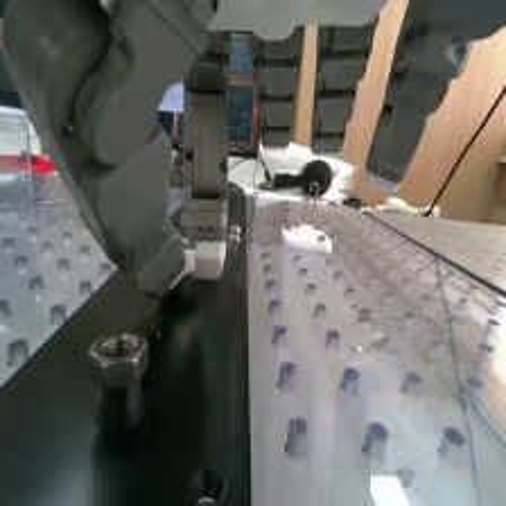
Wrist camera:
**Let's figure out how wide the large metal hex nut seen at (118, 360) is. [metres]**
roughly 0.013 metres

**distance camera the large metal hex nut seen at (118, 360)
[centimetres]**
roughly 7.3 centimetres

